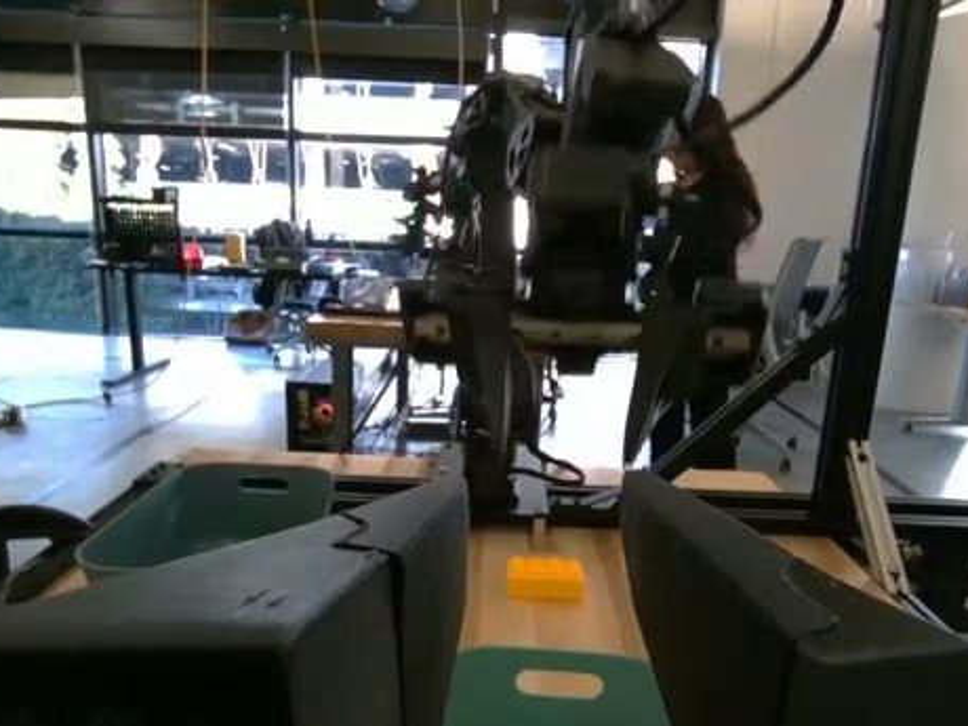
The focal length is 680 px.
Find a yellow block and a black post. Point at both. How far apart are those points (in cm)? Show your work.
Yellow block: pixel (541, 577), depth ≈ 59.1 cm
Black post: pixel (855, 388), depth ≈ 67.5 cm
Gap across the image ≈ 35.9 cm
Depth gap = 67.5 - 59.1 = 8.4 cm
Total distance = √(gap across the image² + depth gap²) = √(35.9² + 8.4²) = 36.9 cm
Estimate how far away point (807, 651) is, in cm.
5.6
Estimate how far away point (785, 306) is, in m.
3.20
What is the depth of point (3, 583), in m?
0.53
